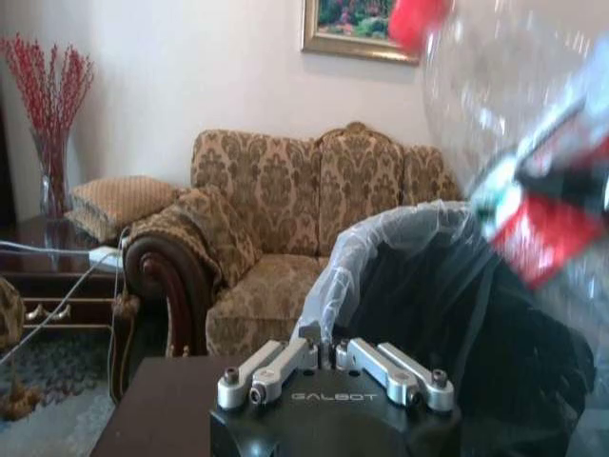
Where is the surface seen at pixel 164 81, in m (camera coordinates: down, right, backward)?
(-0.724, -0.924, -2.000)

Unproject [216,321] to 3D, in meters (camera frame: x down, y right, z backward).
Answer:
(0.281, -0.372, -1.272)

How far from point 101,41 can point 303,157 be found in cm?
136.8

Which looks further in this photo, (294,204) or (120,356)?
(294,204)

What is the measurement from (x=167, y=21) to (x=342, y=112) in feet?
3.955

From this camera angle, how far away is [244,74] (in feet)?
6.744

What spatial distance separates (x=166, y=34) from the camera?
195.9 centimetres

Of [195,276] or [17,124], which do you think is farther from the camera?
[17,124]

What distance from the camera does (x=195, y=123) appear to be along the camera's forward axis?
2061 mm

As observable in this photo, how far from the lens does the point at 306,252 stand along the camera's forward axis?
1.889m

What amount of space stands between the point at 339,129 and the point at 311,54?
42.4 centimetres

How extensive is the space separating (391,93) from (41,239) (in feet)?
7.190

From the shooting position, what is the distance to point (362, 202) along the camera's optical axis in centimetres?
194.1

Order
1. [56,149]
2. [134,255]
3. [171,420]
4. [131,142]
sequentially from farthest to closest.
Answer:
[131,142] → [56,149] → [134,255] → [171,420]

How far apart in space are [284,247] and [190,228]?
2.043 ft

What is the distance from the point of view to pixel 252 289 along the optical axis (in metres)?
1.381

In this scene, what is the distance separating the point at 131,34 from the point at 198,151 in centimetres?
75.2

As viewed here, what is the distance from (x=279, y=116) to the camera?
6.976 ft

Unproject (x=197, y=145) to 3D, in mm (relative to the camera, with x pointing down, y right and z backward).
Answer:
(-374, -640, -1811)

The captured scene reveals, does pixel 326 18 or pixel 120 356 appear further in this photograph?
pixel 326 18

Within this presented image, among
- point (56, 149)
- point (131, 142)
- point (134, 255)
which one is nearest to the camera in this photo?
point (134, 255)

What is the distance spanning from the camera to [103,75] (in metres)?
1.951

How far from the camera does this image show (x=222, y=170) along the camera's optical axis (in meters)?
1.816
